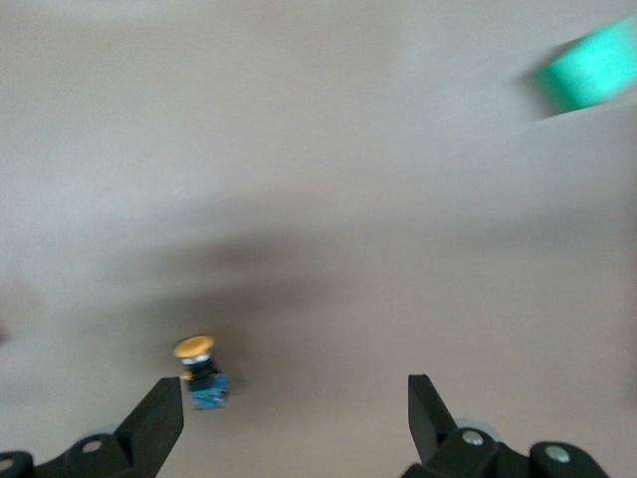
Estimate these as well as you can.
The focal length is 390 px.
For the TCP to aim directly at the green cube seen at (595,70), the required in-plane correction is 24.3 centimeters to the right and 18.3 centimeters up.
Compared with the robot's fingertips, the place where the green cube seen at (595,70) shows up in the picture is higher.
